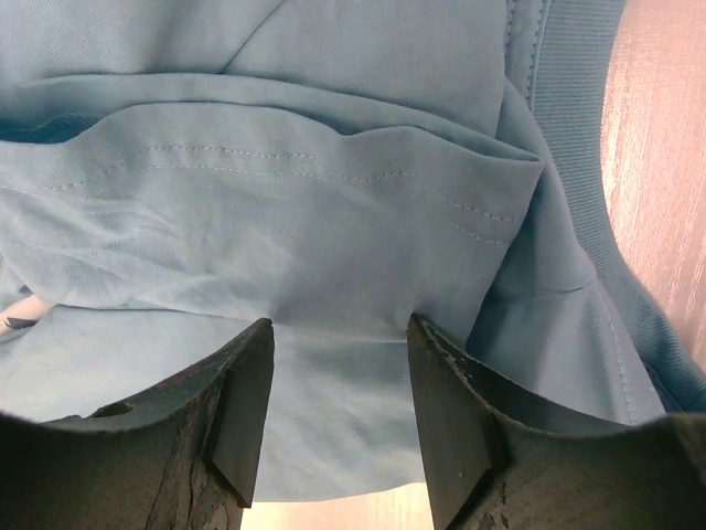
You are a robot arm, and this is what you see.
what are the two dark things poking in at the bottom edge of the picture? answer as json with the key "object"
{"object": "gripper fingers"}

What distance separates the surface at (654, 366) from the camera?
Estimated at 13.9 cm.

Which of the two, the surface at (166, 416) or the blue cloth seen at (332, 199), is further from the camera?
It would be the blue cloth seen at (332, 199).

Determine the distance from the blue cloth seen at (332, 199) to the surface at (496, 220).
approx 4.8 cm

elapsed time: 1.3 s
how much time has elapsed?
1.3 seconds

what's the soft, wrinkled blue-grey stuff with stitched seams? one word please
fabric

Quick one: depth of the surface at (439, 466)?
I'd say 10.1 cm.

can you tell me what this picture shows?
a close-up of a folded blue-grey piece of fabric with stitched seams on a light surface, with two dark gripper fingers reaching in from the bottom.

